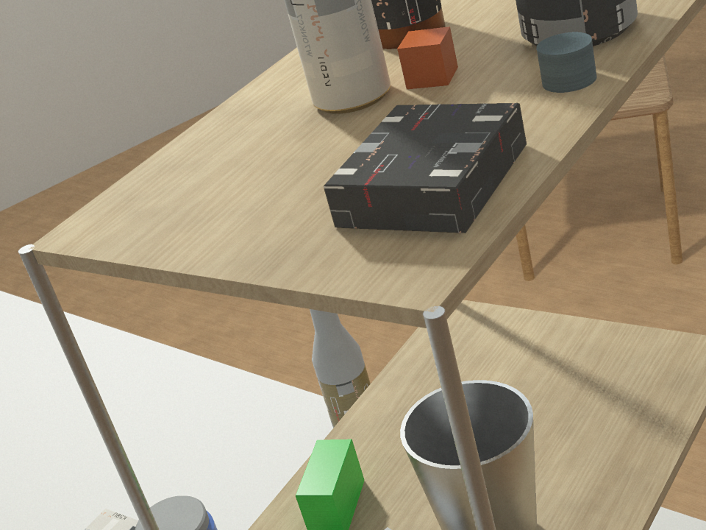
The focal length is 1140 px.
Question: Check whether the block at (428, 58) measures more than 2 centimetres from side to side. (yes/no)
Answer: Yes

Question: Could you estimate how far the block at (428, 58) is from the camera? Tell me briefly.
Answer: Looks like 72.3 centimetres.

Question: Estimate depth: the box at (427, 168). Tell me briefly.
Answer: Looks like 57.8 centimetres.

